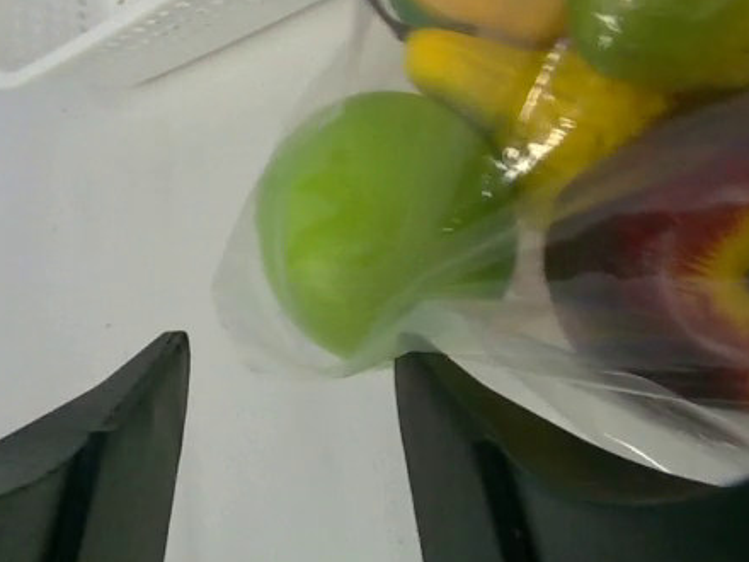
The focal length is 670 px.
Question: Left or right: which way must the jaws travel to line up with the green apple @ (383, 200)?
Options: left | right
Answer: right

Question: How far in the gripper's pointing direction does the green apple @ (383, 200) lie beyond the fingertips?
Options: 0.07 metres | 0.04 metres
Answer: 0.04 metres

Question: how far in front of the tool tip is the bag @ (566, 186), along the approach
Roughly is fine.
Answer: 0.03 metres

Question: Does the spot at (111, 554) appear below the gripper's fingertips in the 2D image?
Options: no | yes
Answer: yes

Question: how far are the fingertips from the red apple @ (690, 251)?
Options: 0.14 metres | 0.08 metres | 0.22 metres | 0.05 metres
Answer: 0.08 metres

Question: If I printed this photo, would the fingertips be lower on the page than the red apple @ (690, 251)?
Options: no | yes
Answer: yes

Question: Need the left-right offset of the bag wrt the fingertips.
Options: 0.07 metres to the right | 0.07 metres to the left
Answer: 0.07 metres to the right

